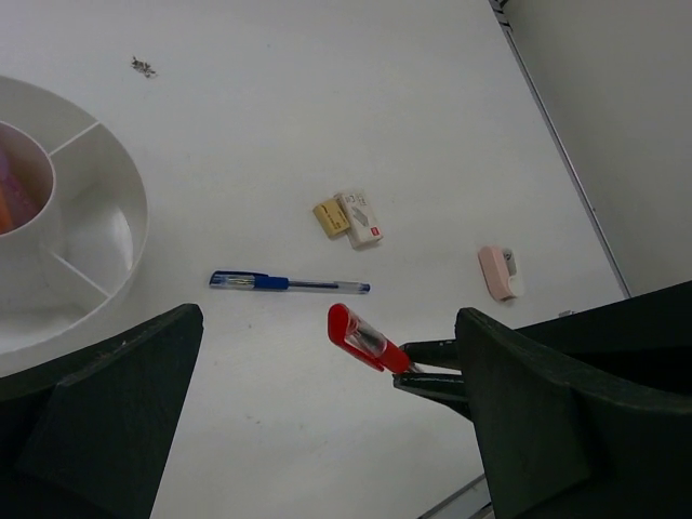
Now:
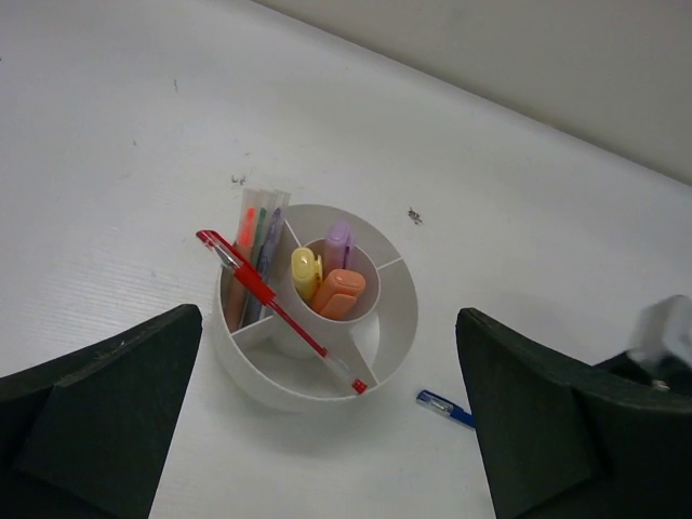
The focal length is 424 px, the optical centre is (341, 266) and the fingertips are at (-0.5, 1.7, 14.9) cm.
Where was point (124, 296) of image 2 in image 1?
out of view
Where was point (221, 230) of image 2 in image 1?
out of view
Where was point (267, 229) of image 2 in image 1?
out of view
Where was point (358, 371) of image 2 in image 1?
[75, 292]
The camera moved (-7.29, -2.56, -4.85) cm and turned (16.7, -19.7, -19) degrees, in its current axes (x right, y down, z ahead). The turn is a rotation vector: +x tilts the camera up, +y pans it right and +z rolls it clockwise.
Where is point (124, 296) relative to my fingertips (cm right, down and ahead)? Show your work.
In image 1: out of view, so can't triangulate
Estimated depth ≈ 33.8 cm
Right of the camera ≈ -17.5 cm
Down from the camera ≈ 2.5 cm
From the fingertips = (right, down, depth) - fingertips = (-17.5, 2.5, 33.8) - (-0.5, 1.7, 14.9) = (-17.0, 0.8, 18.9) cm
Between the fingers? no
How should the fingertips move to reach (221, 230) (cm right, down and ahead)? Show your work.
In image 1: out of view, so can't triangulate
Estimated depth ≈ 39.2 cm
Right of the camera = (x - centre x) * depth / focal length = (221 - 341) * 39.2 / 424 = -11.1 cm
Down from the camera = (y - centre y) * depth / focal length = (230 - 266) * 39.2 / 424 = -3.3 cm
From the fingertips = (right, down, depth) - fingertips = (-11.1, -3.3, 39.2) - (-0.5, 1.7, 14.9) = (-10.6, -5.0, 24.3) cm
Between the fingers? no
